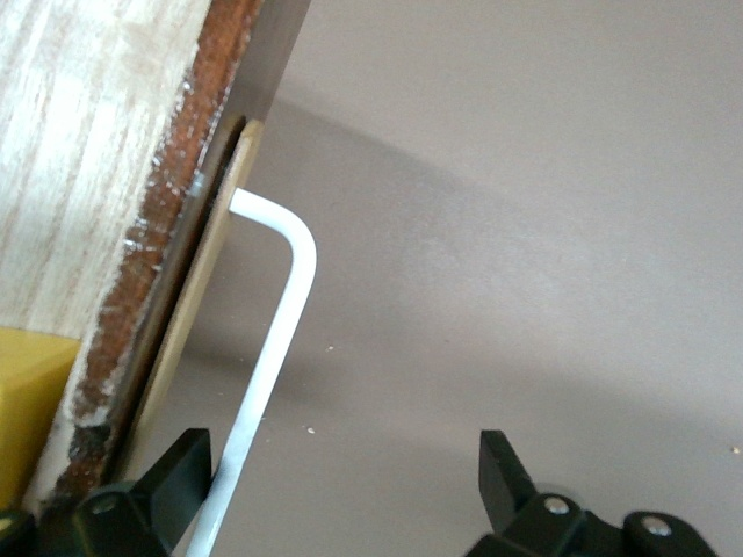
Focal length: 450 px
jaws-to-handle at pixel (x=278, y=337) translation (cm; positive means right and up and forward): (-1.7, +5.0, -3.3)
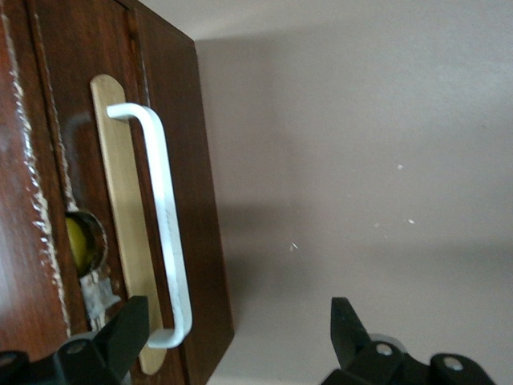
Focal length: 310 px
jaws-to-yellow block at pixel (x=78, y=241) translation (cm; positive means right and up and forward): (-9.1, +3.6, +1.1)
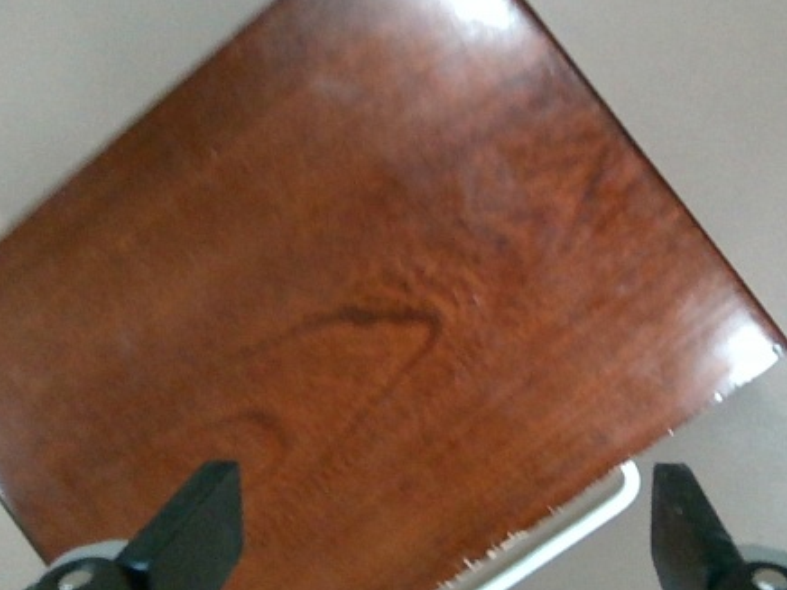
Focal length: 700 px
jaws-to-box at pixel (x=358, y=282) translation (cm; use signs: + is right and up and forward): (-4.8, +2.8, +15.0)
